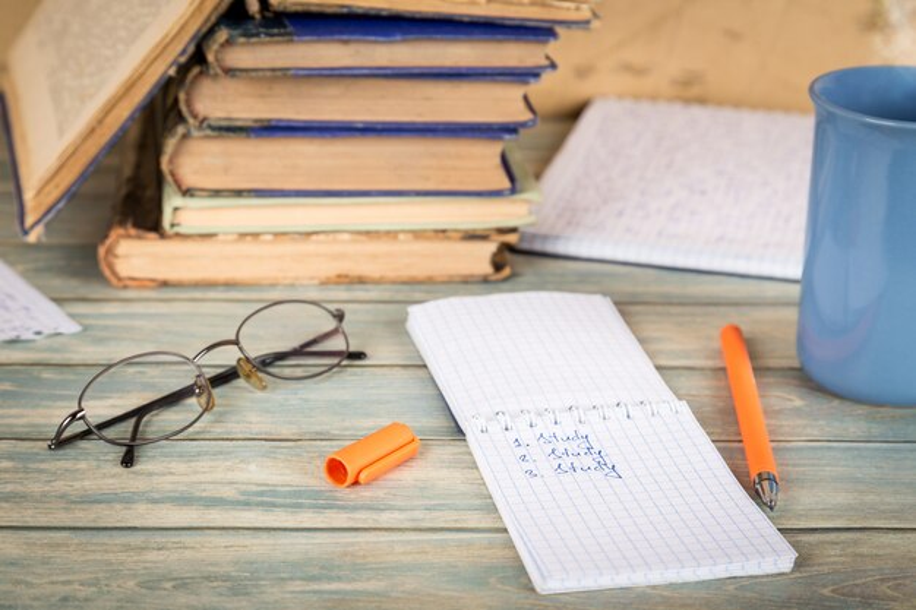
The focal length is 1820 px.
**longest dimension the eyeglasses
Report lengths in cm.**
roughly 13.4 cm

**Before I pick it up, is the orange pen cap wider than 4 cm?**
no

**The open notebook seen at (x=588, y=445): how wide? Report lengths in cm.**
roughly 8.6 cm

**What depth does the camera see the orange pen at? Report lengths in cm.**
roughly 74.0 cm

**How wide is the orange pen, so I know how far to open the claw? Report lengths in cm.**
roughly 1.0 cm

